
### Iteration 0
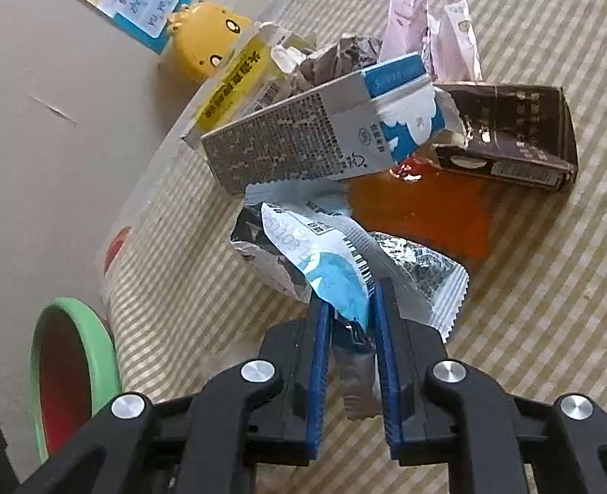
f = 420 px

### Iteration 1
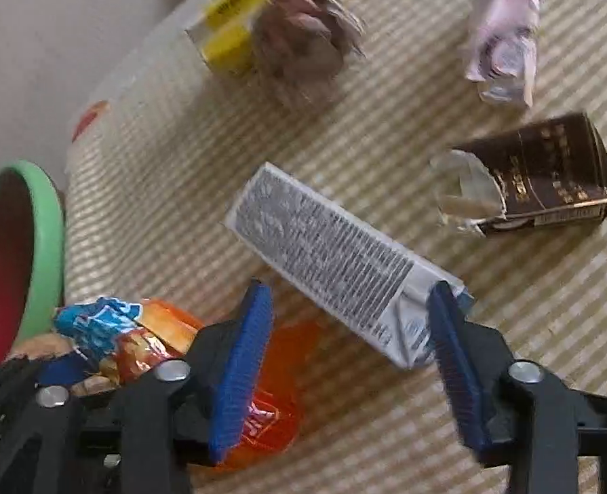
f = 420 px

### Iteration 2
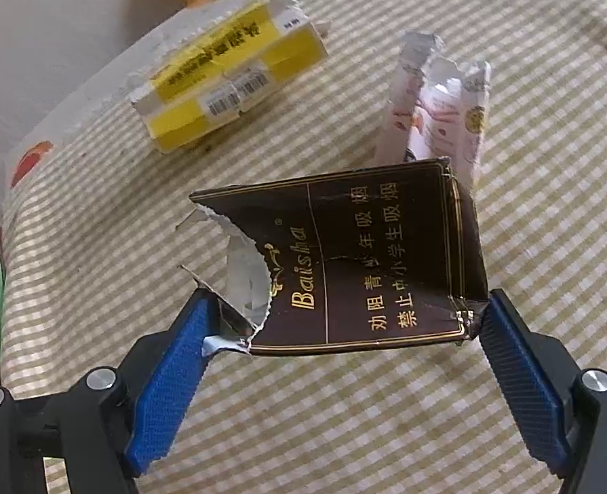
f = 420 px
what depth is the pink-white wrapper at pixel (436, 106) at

Roughly 7.6 inches.

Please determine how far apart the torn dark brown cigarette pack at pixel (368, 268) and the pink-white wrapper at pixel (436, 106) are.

About 4.9 inches apart.

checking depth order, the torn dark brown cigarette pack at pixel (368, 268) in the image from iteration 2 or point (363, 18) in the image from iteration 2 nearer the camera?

Looks like the torn dark brown cigarette pack at pixel (368, 268) in the image from iteration 2.

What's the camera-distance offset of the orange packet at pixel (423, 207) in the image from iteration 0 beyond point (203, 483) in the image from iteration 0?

Around 5.4 inches deeper.

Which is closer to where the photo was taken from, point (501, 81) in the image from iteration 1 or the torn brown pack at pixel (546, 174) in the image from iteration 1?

That's the torn brown pack at pixel (546, 174) in the image from iteration 1.

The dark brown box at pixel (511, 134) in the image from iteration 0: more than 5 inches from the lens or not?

Yes

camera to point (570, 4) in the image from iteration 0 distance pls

Point (570, 4) in the image from iteration 0 sits about 7.4 inches away.

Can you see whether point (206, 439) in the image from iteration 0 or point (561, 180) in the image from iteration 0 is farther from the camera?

Point (561, 180) in the image from iteration 0 is farther.

